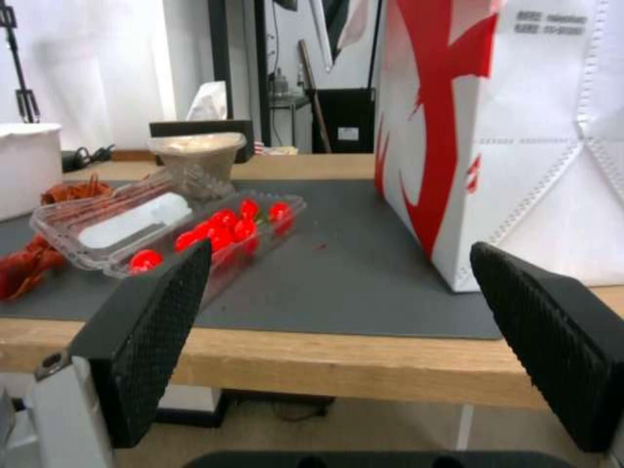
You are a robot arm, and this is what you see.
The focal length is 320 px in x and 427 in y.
depth of point (373,433) (millimetres)	1100
point (37,135) camera depth (millimetres)	468
point (260,71) farther than point (352,342) by (millimetres)	1161
measured depth of point (117,54) (millimetres)	791
distance between point (529,307) and point (260,71) (millimetres)	1443
measured depth of point (529,307) (millimetres)	91
true distance point (37,135) to point (117,54) (millimetres)	406
